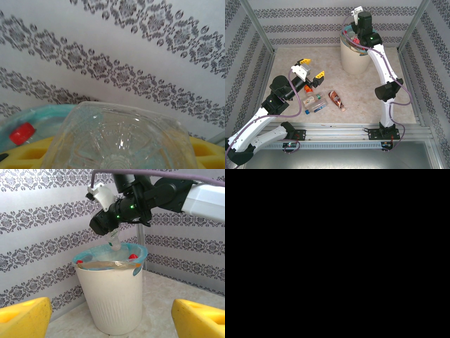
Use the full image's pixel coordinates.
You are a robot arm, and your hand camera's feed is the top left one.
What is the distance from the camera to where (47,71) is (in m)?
0.329

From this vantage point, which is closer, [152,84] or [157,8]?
[157,8]

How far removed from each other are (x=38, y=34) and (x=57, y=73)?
95 millimetres

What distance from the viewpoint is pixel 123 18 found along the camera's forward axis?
0.251 m

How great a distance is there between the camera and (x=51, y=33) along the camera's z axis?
0.273m

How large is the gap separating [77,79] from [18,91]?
0.581ft

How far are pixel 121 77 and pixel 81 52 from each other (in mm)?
107

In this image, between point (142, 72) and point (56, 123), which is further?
point (142, 72)

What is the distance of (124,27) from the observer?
0.854ft

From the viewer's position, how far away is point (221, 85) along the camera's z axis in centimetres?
33.2

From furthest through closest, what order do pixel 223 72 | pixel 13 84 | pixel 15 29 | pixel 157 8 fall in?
pixel 13 84, pixel 223 72, pixel 15 29, pixel 157 8

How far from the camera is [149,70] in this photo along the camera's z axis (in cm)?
31.7

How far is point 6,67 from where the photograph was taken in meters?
0.326

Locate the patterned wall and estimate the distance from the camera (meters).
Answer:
(140,52), 0.291 meters

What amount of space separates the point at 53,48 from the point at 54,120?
0.151 m

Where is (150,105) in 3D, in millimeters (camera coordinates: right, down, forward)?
(107, 55, 386)

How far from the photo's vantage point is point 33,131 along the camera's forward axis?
0.674 feet

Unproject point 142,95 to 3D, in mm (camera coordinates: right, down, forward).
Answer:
(78, 24, 363)
